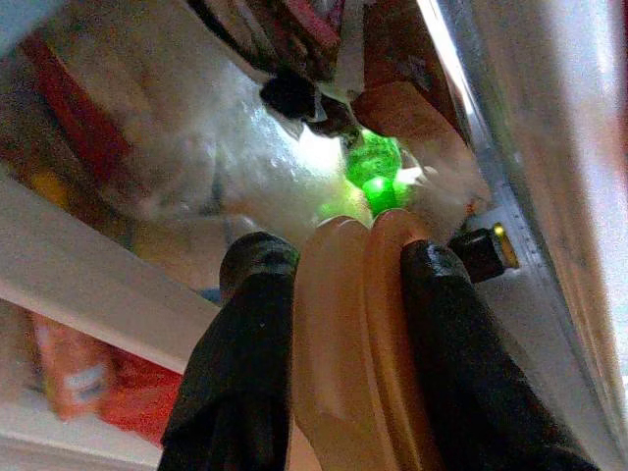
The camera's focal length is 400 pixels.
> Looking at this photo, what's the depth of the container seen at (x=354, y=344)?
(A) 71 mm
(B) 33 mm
(A)
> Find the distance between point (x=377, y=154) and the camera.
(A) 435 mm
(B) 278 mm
(A)
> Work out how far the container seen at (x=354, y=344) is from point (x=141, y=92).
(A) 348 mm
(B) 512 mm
(A)
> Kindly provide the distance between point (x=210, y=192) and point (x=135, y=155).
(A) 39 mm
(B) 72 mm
(B)
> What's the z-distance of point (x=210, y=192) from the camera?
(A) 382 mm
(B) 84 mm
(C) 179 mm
(A)
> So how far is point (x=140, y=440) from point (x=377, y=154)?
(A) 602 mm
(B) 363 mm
(B)
